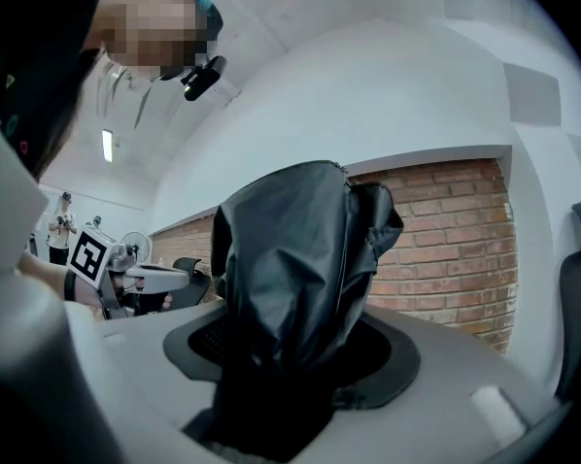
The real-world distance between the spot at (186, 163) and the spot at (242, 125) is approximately 1.28 metres.
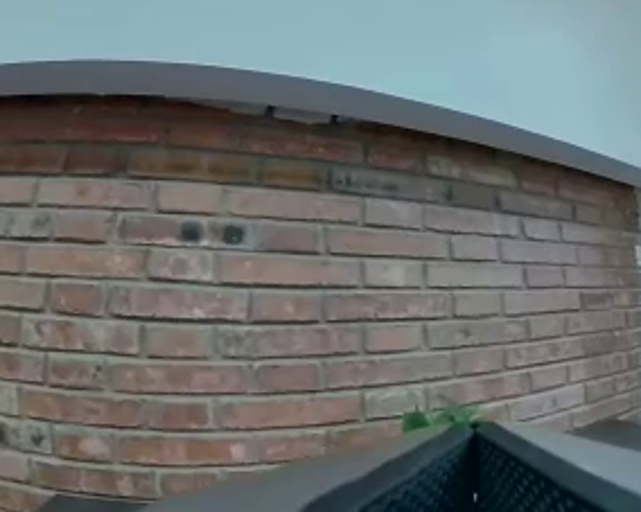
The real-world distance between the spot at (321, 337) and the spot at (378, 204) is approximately 0.26 metres.
